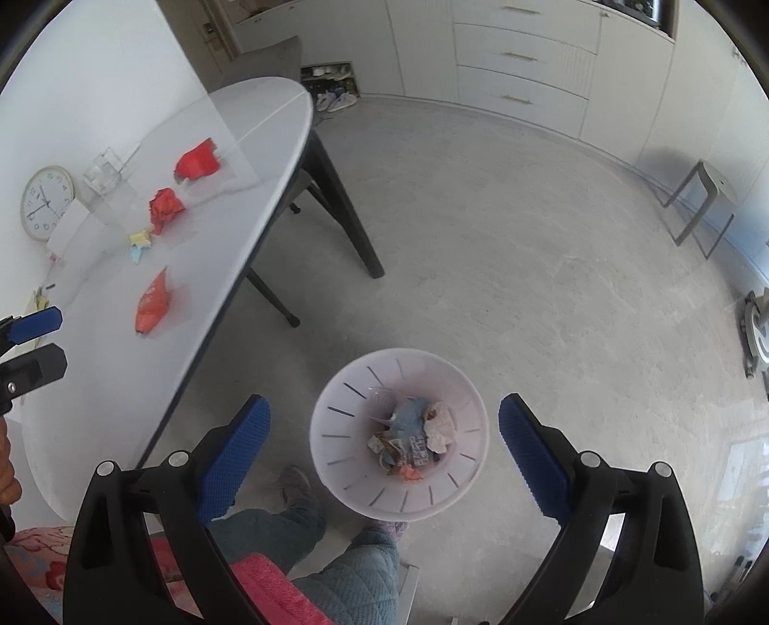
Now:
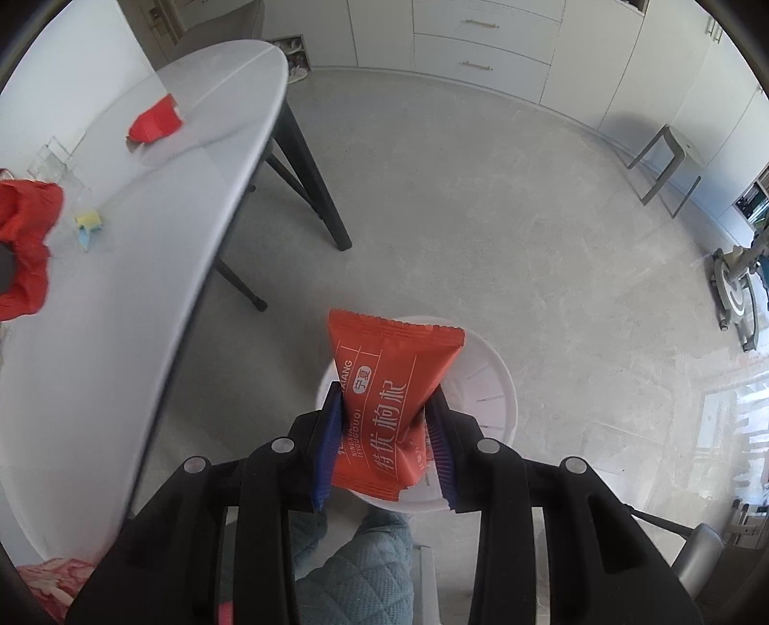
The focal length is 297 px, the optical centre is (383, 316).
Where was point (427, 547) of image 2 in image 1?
[415, 567]
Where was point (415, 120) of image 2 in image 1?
[455, 153]
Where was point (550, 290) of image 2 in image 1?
[572, 329]
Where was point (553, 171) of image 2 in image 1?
[587, 208]
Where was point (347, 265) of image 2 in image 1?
[378, 292]
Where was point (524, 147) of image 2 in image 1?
[560, 183]
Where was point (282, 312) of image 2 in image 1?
[313, 330]
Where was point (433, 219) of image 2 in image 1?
[464, 253]
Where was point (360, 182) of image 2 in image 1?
[398, 213]
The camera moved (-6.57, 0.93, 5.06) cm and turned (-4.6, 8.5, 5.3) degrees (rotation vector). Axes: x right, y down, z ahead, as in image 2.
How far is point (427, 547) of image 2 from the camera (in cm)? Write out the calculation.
Match in image 1: (415, 567)
Lens distortion: too large to triangulate
Depth by eye ≈ 69.7 cm
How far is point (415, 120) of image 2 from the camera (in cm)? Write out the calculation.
Match in image 1: (455, 153)
Lens distortion: too large to triangulate
Depth by eye ≈ 125.0 cm
